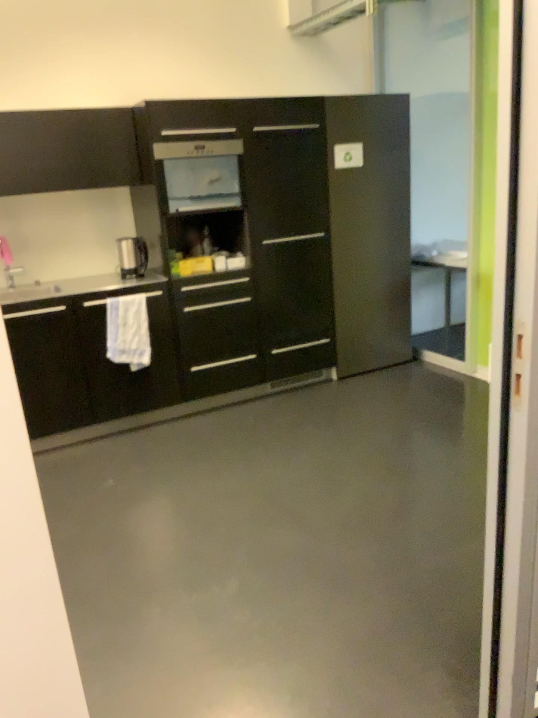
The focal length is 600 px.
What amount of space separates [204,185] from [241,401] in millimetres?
1379

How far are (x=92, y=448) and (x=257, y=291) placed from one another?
54.9 inches

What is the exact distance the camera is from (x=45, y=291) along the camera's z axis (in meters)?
3.61

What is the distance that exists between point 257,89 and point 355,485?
2.79 m

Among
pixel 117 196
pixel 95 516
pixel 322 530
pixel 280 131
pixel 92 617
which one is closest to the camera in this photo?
pixel 92 617

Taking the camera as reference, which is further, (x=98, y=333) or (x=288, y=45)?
(x=288, y=45)

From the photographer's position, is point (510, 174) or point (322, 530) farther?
point (322, 530)

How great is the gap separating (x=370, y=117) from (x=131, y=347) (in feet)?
7.01

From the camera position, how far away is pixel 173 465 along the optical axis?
3.15 meters

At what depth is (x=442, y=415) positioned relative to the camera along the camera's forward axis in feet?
11.5

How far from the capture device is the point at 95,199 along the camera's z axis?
3865mm

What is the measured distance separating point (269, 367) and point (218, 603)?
6.87ft

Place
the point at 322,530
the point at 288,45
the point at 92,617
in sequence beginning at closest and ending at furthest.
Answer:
1. the point at 92,617
2. the point at 322,530
3. the point at 288,45

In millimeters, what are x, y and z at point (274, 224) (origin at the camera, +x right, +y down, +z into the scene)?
(43, -802, 3812)

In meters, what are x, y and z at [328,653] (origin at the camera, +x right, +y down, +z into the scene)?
(0.19, 0.93, 1.86)

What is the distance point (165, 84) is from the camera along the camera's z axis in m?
3.89

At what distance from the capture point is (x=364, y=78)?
4.50 m

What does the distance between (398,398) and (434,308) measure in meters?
1.02

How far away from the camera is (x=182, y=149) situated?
3.44 m

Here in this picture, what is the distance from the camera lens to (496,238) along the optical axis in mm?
1202

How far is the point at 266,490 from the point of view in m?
2.84

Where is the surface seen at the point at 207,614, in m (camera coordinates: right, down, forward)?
(-0.21, 0.90, 2.06)
